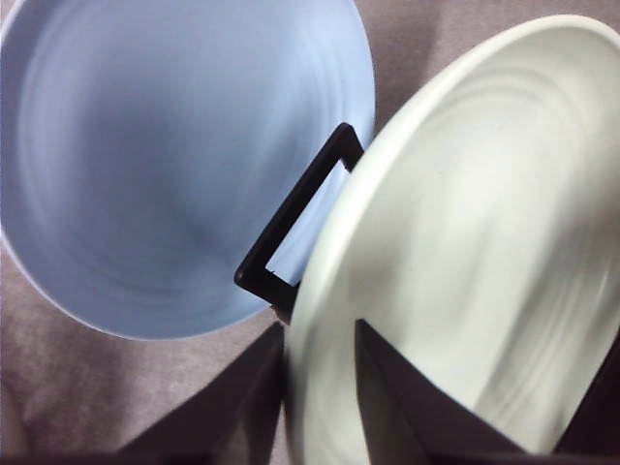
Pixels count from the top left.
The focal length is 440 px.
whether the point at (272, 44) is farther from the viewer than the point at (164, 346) No.
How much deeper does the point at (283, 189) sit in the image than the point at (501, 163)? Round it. 4 inches.
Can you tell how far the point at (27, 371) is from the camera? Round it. 13 inches.
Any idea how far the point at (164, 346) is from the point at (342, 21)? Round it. 9 inches.
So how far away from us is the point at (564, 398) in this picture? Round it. 8 inches.
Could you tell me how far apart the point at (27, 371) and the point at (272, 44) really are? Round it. 12 inches.
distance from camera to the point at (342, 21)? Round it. 9 inches.
